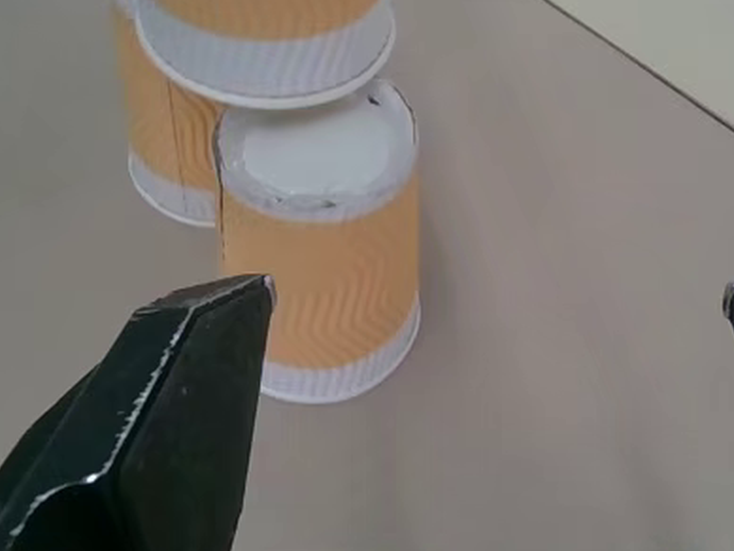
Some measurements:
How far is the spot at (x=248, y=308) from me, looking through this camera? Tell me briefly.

The depth of the spot at (x=248, y=308) is 94 millimeters.

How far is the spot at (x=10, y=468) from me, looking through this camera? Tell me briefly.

The depth of the spot at (x=10, y=468) is 62 millimeters.

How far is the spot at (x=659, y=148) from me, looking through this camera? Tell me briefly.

The depth of the spot at (x=659, y=148) is 316 millimeters.

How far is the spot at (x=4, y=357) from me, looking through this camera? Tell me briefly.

The depth of the spot at (x=4, y=357) is 242 millimeters.

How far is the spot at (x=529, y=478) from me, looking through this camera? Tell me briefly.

The depth of the spot at (x=529, y=478) is 227 millimeters.

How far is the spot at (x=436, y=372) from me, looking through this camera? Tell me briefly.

The depth of the spot at (x=436, y=372) is 247 millimeters.

